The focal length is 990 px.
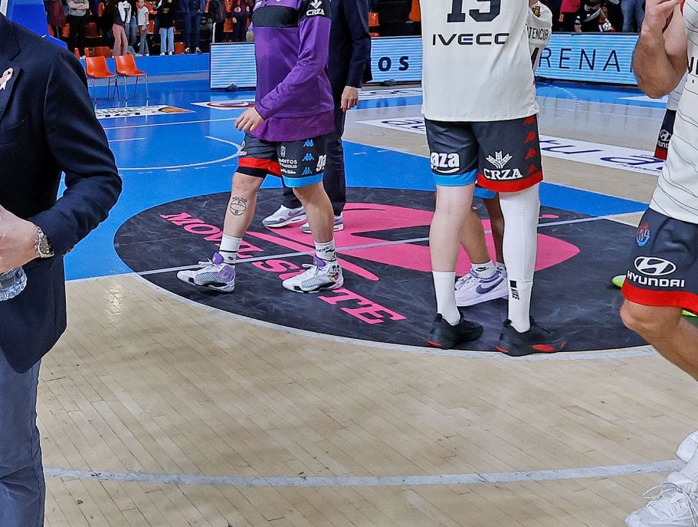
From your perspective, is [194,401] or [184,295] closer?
[194,401]

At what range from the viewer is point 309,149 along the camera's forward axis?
5624mm

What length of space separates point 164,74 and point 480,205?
45.3 feet

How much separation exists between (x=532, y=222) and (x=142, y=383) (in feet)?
6.59

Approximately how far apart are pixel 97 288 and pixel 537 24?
2961mm

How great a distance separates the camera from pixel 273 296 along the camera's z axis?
584 centimetres

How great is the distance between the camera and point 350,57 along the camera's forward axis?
6682 mm

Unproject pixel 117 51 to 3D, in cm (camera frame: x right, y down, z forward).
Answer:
(-457, -417, 1918)

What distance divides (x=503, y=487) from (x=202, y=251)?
358 centimetres

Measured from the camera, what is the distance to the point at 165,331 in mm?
5251

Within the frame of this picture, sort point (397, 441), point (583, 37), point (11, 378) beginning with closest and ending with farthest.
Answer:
point (11, 378), point (397, 441), point (583, 37)

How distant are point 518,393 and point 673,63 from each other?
1.73 m

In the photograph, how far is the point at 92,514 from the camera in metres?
3.44

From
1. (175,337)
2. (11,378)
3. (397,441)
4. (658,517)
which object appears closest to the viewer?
(11,378)

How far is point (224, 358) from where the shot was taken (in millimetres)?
4888

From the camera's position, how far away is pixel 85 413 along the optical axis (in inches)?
167

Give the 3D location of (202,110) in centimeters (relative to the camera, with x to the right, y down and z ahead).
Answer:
(-223, -233, 1492)

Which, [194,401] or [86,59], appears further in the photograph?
[86,59]

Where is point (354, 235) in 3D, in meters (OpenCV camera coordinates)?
(0.03, -0.21, 7.28)

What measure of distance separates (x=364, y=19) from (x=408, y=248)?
1583 millimetres

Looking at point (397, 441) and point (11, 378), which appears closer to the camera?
point (11, 378)

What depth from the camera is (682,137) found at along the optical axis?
3207mm

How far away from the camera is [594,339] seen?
17.0 ft
